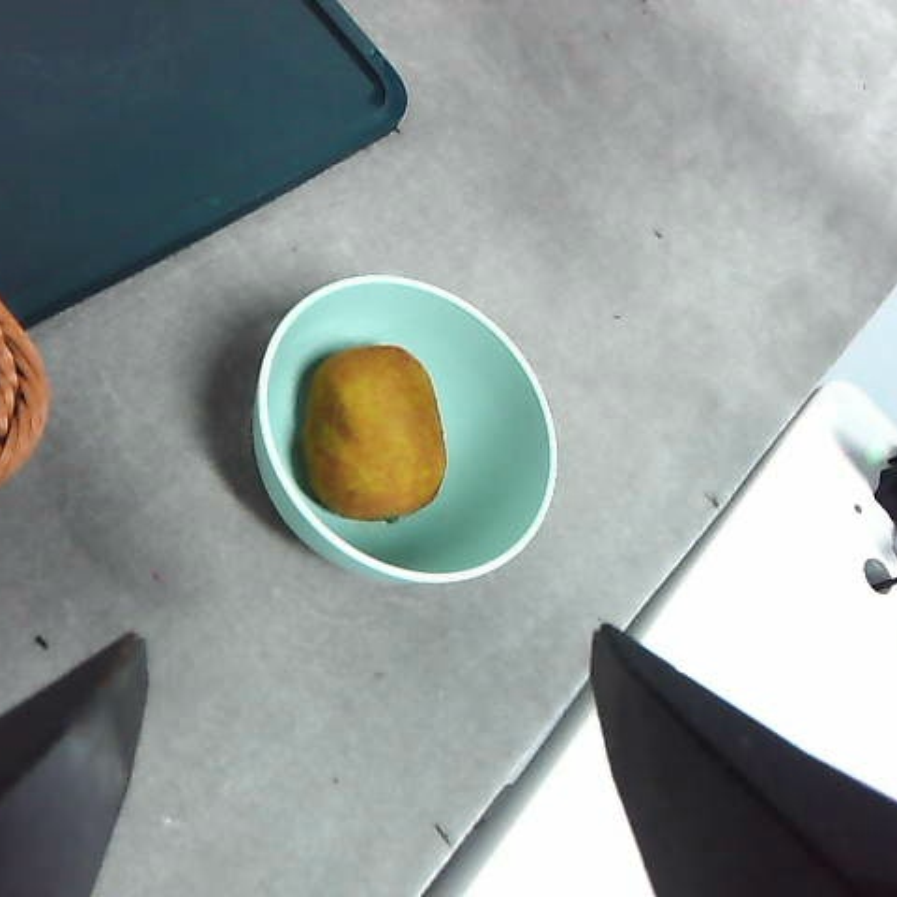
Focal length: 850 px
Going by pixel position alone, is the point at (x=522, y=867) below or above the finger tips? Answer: Below
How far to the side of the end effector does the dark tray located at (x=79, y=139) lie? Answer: Left 12.3 cm
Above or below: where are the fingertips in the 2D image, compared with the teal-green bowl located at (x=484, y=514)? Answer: Below
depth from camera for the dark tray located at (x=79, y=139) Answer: 35.4 cm
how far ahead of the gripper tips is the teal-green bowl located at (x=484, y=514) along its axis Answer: 20.2 cm
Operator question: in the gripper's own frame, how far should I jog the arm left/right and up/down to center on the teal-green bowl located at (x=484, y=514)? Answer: Right 4.4 cm, down 7.1 cm
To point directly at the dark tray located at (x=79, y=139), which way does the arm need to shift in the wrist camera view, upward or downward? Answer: Up
